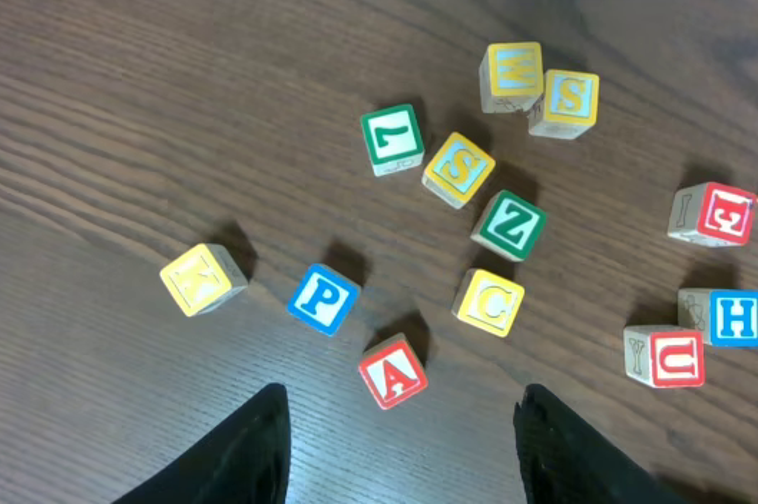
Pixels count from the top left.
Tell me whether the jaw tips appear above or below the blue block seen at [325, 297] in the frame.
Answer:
In the frame, the jaw tips are below the blue block seen at [325, 297].
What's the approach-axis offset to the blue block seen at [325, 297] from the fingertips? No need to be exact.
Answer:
Roughly 147 mm ahead of the tips.
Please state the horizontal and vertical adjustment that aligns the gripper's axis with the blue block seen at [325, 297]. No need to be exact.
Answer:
Move 40 mm to the left and 65 mm down.
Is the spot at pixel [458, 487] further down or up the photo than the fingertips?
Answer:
The spot at pixel [458, 487] is further down in the photo.
